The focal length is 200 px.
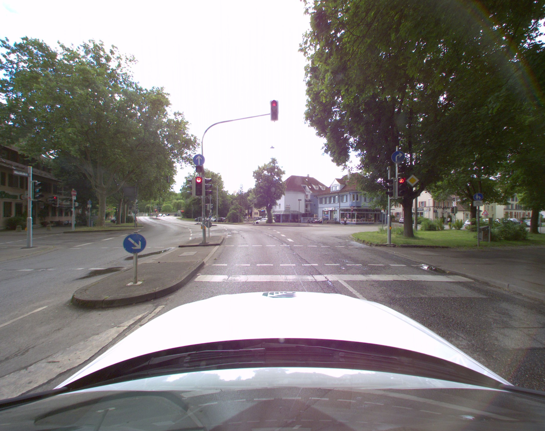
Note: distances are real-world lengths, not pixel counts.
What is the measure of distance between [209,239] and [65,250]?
654 centimetres

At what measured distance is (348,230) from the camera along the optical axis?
24.0m

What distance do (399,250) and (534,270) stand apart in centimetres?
377

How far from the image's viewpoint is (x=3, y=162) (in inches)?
812

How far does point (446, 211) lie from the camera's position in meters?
51.6

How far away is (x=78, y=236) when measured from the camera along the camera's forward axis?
17.0 meters

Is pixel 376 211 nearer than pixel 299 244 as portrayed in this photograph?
No

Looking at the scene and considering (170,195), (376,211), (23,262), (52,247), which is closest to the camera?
(23,262)

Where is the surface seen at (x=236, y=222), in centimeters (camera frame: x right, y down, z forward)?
(-853, 165, 4389)

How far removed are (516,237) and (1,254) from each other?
1142 inches

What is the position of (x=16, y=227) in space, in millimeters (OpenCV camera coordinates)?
(-27392, 1401, 21499)

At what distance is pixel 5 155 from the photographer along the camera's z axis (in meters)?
23.3

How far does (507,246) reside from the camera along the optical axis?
36.6 ft

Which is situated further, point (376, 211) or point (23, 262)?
point (376, 211)

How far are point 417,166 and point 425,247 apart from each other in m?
5.78

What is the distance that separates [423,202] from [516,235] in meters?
42.9

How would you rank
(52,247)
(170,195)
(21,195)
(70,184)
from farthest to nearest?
(170,195) → (70,184) → (21,195) → (52,247)

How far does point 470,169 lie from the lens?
9147mm

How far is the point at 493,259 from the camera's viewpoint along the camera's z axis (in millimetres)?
7457

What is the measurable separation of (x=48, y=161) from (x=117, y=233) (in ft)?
48.6

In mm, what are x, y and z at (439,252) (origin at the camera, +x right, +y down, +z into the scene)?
(6920, 1616, 8652)

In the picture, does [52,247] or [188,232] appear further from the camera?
[188,232]

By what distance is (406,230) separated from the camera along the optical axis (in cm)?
1446
